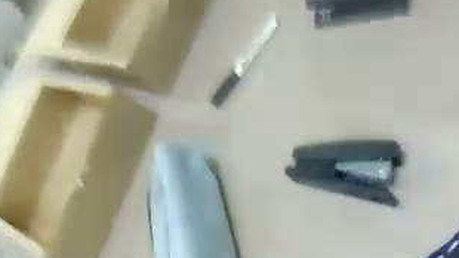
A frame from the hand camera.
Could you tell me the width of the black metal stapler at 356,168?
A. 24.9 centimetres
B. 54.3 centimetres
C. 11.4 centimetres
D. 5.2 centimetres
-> D. 5.2 centimetres
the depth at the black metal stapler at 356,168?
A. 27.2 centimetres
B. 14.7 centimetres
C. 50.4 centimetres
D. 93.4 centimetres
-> C. 50.4 centimetres
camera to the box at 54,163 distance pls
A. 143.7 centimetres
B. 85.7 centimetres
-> B. 85.7 centimetres
